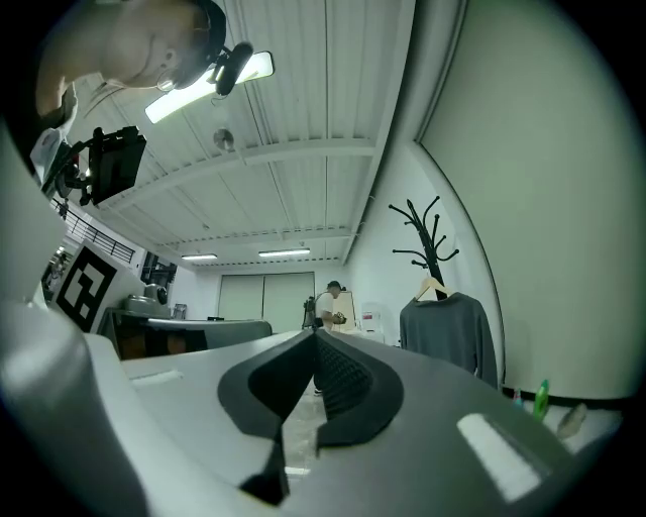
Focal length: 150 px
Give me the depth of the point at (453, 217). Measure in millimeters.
Depth: 833 millimeters.
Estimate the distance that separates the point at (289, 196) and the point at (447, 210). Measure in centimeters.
They're about 216.4 centimeters apart.
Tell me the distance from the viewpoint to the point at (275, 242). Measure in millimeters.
That's 3421 millimeters.
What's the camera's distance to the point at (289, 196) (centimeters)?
Somewhere near 236.7 centimeters.
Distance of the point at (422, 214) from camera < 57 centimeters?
nope
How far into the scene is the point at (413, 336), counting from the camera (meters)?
0.656 meters or so.
